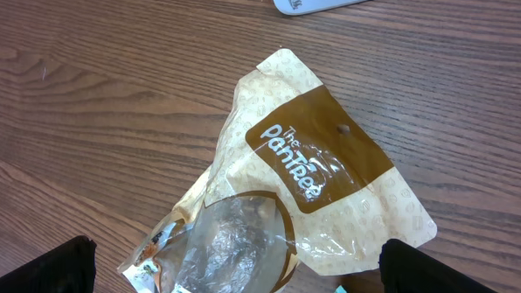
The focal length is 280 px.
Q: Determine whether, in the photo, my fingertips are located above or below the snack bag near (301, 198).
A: below
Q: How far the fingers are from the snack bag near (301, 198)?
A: around 8.6 centimeters
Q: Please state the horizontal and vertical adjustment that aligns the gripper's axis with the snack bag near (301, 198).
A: right by 3.4 centimeters / down by 2.9 centimeters
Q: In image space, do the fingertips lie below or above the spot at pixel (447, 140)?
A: below
